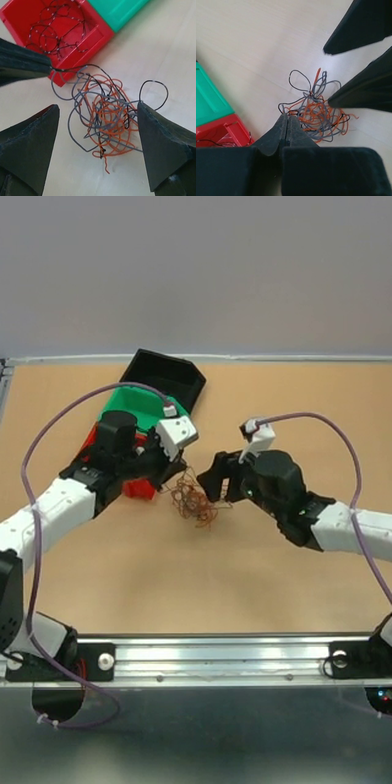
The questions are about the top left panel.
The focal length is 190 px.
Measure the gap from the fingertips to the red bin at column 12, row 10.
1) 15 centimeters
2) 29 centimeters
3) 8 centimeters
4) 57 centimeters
2
